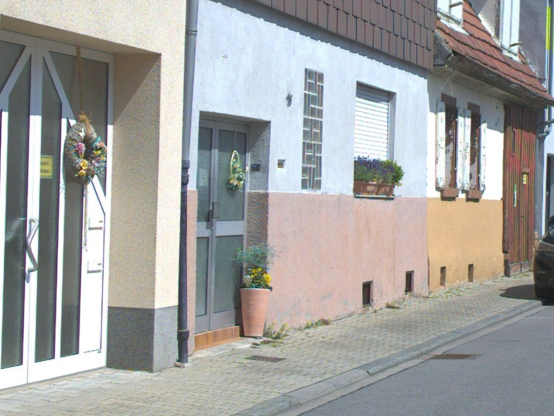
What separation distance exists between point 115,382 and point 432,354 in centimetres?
453

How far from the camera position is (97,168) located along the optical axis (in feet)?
39.4

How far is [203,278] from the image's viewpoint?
13650 mm

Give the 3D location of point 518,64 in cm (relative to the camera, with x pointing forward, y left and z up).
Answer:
(2825, -425, 250)

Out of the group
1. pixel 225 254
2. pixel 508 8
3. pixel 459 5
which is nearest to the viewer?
pixel 225 254

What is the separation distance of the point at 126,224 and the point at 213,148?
191 centimetres

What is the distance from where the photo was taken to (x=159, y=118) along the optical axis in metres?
12.7

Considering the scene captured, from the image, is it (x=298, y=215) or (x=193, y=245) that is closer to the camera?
(x=193, y=245)

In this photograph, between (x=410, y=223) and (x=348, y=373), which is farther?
(x=410, y=223)

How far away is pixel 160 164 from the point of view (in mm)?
12647

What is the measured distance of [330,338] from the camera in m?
16.2

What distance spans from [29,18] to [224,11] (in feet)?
12.4

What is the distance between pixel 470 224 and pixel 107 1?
45.4ft

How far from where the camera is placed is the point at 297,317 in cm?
1617

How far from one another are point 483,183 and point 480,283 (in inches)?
69.5

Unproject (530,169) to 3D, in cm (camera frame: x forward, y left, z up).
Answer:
(2929, -461, 69)

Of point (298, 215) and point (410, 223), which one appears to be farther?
point (410, 223)

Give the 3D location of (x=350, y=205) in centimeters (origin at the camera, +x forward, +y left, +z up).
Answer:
(1796, -82, 2)

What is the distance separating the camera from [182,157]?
42.3 feet

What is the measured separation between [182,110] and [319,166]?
165 inches

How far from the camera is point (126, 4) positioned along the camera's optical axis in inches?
462

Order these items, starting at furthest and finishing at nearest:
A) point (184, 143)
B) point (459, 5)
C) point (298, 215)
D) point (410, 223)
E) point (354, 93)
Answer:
point (459, 5) > point (410, 223) > point (354, 93) > point (298, 215) > point (184, 143)

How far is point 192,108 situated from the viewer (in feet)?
42.7
